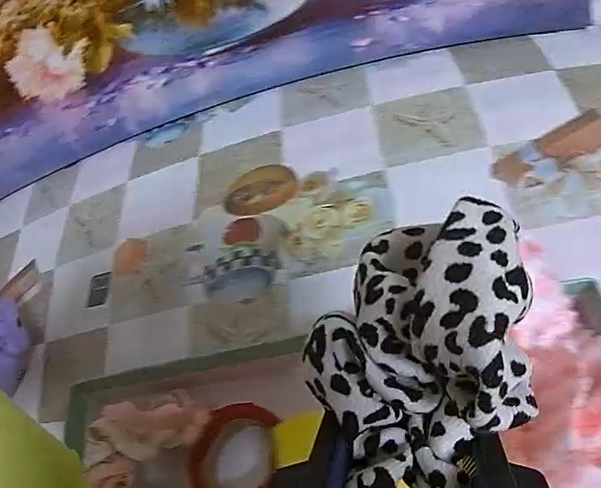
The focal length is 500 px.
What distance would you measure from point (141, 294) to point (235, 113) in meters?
0.157

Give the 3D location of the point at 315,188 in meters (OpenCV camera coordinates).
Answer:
(0.009, -0.035, 0.314)

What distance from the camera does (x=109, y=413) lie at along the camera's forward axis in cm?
22.8

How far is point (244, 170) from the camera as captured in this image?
1.131 feet

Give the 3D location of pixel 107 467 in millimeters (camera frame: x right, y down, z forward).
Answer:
(-99, 104, 214)

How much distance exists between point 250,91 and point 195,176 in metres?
0.084

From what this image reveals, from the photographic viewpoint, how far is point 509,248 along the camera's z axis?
0.088 metres

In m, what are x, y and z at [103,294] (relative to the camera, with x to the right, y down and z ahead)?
(-0.142, 0.032, 0.333)

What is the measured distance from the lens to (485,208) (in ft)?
0.311

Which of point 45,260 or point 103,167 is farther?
point 103,167

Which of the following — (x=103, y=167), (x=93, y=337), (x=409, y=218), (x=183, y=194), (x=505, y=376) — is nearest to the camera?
(x=505, y=376)

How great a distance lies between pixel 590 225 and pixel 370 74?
0.647ft

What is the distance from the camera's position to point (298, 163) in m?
0.331

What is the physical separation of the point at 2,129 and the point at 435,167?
0.393 metres

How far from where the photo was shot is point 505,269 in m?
0.086

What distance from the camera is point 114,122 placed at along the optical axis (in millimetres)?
405

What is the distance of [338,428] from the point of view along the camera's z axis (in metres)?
0.102

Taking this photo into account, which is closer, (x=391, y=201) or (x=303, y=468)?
(x=303, y=468)

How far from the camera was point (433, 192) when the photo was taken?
0.933 ft

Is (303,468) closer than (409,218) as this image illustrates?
Yes

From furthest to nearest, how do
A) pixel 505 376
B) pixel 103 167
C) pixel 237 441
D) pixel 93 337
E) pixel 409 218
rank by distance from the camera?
pixel 103 167
pixel 93 337
pixel 409 218
pixel 237 441
pixel 505 376

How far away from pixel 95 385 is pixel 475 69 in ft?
1.068

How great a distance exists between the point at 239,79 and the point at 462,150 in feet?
0.611
